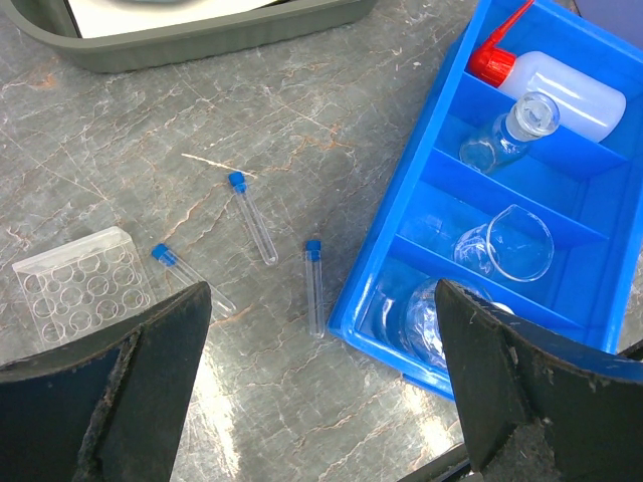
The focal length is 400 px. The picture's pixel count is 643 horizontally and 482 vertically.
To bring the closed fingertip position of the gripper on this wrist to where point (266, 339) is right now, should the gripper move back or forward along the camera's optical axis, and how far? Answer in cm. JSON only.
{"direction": "forward", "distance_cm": 18.3}

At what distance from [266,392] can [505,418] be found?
0.263 m

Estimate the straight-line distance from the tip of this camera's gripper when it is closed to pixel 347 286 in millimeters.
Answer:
187

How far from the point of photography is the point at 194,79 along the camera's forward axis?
36.7cm

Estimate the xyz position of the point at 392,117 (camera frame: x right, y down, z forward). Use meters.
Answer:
(0.065, -0.125, 0.394)

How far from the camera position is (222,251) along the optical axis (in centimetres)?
34.1

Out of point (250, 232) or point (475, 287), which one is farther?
point (250, 232)

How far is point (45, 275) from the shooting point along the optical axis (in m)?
0.310

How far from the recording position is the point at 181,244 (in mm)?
336

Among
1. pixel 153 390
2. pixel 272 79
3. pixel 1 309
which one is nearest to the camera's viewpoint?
pixel 153 390

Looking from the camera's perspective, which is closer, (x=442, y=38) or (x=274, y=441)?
(x=274, y=441)

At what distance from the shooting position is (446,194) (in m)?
0.378

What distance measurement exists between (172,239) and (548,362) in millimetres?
315

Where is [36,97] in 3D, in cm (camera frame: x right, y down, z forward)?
(-25.4, -12.6, 34.0)

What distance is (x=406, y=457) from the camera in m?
0.332

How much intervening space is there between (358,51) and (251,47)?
0.108m

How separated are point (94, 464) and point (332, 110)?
0.357 m

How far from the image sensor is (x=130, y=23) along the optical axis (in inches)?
13.03

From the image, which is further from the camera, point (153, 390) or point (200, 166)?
point (200, 166)

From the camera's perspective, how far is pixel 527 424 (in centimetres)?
8.2

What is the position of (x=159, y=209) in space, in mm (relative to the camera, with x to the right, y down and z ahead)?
(-145, -29, 339)

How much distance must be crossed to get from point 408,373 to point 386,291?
9.6 centimetres

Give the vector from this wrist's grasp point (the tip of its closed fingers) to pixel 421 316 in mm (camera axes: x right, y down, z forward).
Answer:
(75, 40, 158)

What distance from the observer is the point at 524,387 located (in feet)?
0.272

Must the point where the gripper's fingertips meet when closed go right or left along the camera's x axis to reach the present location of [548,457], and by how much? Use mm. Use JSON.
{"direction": "right", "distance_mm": 44}

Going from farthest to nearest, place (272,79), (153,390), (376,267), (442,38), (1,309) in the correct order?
1. (442,38)
2. (272,79)
3. (1,309)
4. (376,267)
5. (153,390)

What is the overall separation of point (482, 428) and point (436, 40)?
422 mm
